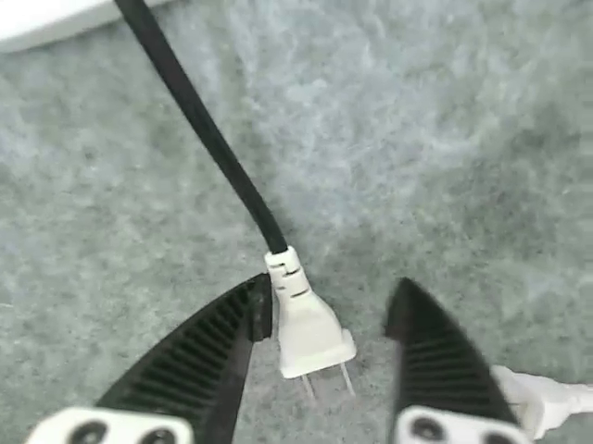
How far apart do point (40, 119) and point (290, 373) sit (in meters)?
0.097

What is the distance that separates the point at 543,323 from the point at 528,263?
0.085 ft

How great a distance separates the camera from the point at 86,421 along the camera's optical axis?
72 mm

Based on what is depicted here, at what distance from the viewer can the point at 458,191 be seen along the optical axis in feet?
0.405

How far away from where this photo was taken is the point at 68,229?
12.1cm

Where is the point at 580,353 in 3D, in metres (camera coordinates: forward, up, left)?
(0.150, -0.049, -0.103)

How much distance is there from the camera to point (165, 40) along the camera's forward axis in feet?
0.336

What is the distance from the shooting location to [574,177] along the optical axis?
124 mm

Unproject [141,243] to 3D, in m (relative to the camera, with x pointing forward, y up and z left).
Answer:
(0.124, -0.008, 0.044)

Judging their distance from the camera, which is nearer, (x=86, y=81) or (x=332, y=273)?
(x=86, y=81)

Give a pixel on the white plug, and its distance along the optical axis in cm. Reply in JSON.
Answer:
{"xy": [310, 333], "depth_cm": 11.9}

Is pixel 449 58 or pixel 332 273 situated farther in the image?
pixel 332 273

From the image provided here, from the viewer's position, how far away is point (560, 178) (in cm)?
12.4

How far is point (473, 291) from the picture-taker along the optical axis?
5.38 inches

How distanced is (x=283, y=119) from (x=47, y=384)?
0.116 m

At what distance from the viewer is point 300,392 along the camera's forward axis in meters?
0.148

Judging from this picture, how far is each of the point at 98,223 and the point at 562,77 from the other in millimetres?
135
